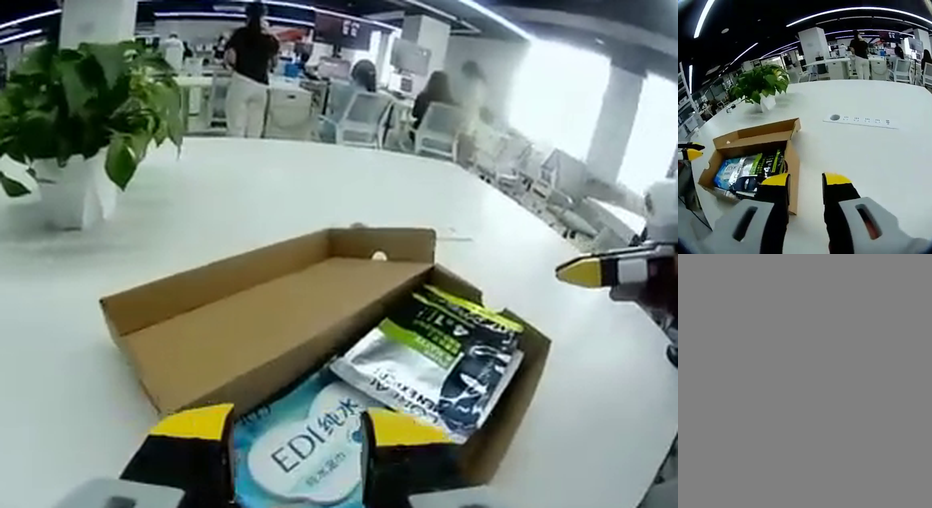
Q: Please tell me the depth of the open cardboard shoe box seen at <254, 301> as seen from the camera. No need to be exact. Write numbers in words.
A: Thirty-one centimetres
Q: Tell me whether pixel <351, 111> is closer to the camera than the blue-and-white soft pack seen at <301, 453>. Reply YES or NO.
A: NO
Q: Has pixel <113, 343> got more than 50 centimetres of space between it and the camera? Reply YES or NO.
A: NO
Q: Of pixel <350, 0> and pixel <512, 162>, which lies nearer to the camera?
A: Pixel <512, 162>
Q: How far does the blue-and-white soft pack seen at <301, 453> sit from the open cardboard shoe box seen at <254, 301>? No need to be exact. Write numbers in words.
A: Sixteen centimetres
